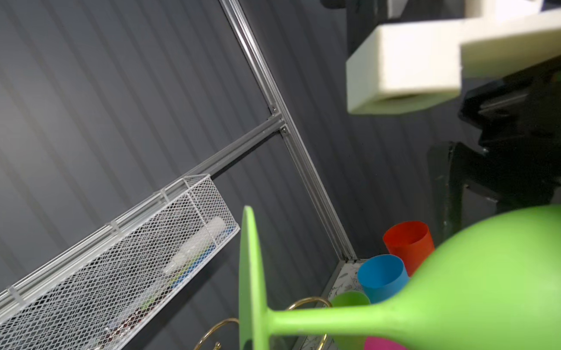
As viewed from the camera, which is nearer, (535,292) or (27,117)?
(535,292)

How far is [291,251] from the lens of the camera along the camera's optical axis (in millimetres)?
782

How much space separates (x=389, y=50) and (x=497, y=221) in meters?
0.073

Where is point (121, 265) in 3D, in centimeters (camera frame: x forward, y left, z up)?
(36.5, 21.1, -11.2)

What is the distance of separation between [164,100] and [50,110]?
19.9 centimetres

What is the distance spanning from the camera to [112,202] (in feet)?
1.545

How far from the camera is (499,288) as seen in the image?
0.094 m

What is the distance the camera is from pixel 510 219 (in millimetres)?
109

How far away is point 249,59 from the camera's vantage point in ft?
2.622

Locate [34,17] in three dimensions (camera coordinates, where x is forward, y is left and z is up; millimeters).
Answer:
(441, 385, 231)

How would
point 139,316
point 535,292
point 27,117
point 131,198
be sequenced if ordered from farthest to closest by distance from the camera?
point 131,198
point 27,117
point 139,316
point 535,292

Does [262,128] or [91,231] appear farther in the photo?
[262,128]

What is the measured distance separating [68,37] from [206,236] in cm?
38.5

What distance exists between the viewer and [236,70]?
0.764 meters

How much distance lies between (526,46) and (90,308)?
0.453 meters

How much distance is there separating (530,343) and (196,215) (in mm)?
418

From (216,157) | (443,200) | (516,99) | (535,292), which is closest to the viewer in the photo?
(535,292)

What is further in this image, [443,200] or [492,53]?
[443,200]

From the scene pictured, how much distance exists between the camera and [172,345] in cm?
49.5

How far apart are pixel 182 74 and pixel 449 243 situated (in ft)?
2.070

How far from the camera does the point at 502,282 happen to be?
94mm

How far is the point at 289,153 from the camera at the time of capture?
854 mm

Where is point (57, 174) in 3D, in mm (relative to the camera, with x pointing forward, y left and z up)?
(420, 340, 1)
